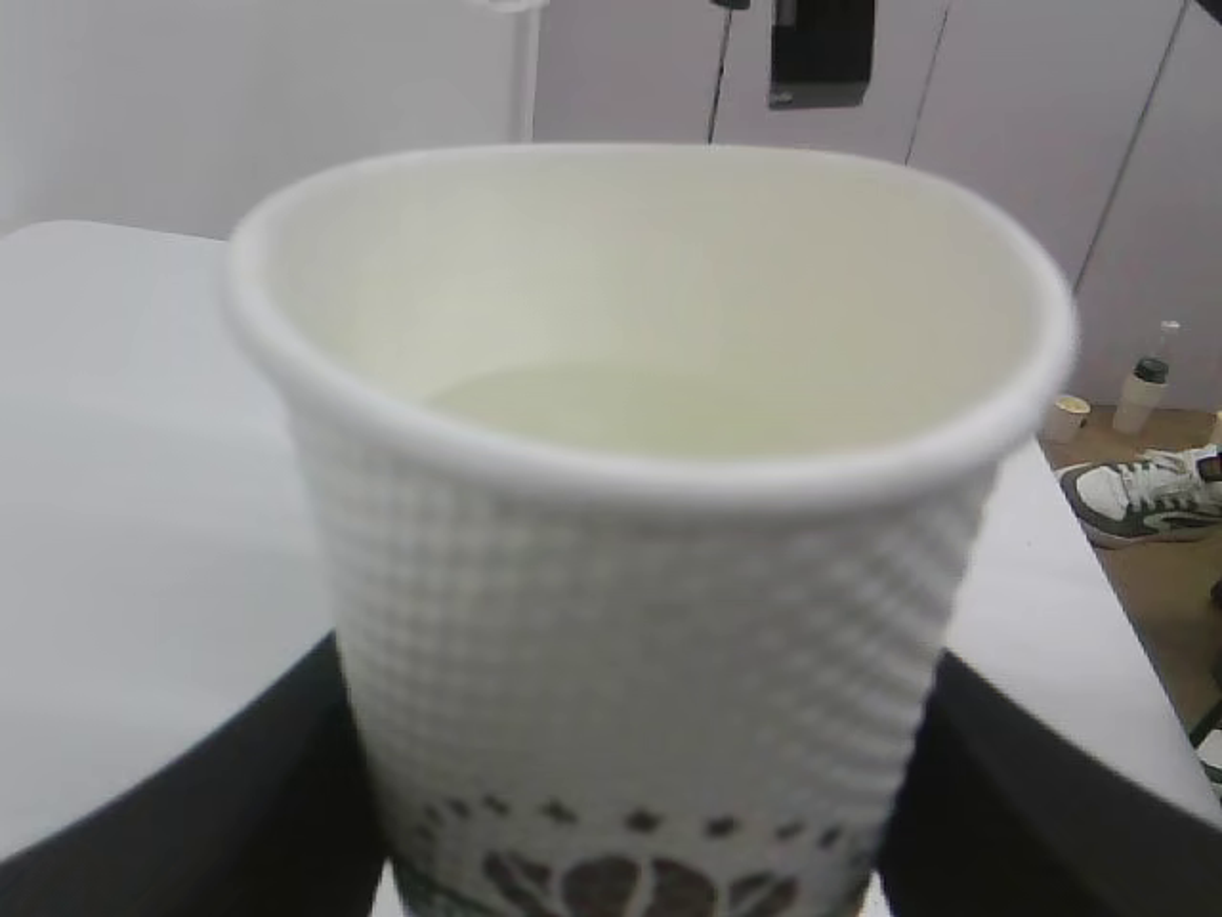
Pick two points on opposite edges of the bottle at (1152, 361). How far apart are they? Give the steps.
Actual size ≈ 23.1 cm
Edge pixels: (1128, 435), (1166, 322)
Apparent size = √((1166 - 1128)² + (435 - 322)²) = 119 px
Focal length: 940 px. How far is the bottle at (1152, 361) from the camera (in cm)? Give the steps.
Distance = focal length × actual size / apparent size = 940 × 23.1 / 119 = 182.5 cm
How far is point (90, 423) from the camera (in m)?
0.420
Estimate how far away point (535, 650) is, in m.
0.066
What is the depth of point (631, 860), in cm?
7.8
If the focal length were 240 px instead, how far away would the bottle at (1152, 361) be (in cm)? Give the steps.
Distance = focal length × actual size / apparent size = 240 × 23.1 / 119 = 46.6 cm
